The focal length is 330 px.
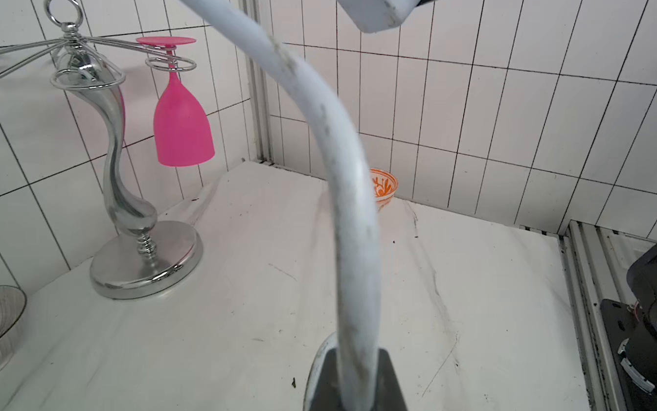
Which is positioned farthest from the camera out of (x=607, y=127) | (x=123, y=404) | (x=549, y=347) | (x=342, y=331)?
(x=607, y=127)

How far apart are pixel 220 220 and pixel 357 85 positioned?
1.230 ft

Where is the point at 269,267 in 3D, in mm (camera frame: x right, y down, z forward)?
(-87, 88, 518)

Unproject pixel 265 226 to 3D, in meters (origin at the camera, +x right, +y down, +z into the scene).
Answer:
(-0.108, 0.033, 0.599)

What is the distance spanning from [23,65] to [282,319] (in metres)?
0.429

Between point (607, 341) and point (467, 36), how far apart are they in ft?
1.548

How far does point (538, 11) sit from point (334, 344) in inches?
21.87

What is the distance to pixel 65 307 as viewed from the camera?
46.5 cm

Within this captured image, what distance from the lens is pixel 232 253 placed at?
1.783 ft

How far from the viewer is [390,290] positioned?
0.479 meters

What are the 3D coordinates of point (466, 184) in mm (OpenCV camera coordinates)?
(293, -42, 672)

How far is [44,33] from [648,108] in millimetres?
870

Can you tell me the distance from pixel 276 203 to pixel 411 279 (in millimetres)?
297

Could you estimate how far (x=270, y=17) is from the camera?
0.707 metres

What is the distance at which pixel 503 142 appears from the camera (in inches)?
23.57

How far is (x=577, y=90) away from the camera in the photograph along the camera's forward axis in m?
0.505

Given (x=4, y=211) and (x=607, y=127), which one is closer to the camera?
(x=4, y=211)

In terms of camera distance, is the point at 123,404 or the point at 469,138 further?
the point at 469,138

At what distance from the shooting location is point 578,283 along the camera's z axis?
49.0 cm

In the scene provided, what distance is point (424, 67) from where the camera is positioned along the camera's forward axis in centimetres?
60.4

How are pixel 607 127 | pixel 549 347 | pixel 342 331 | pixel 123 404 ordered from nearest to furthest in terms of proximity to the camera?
pixel 342 331 < pixel 123 404 < pixel 549 347 < pixel 607 127

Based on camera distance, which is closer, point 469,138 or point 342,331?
point 342,331

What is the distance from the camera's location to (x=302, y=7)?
26.11 inches
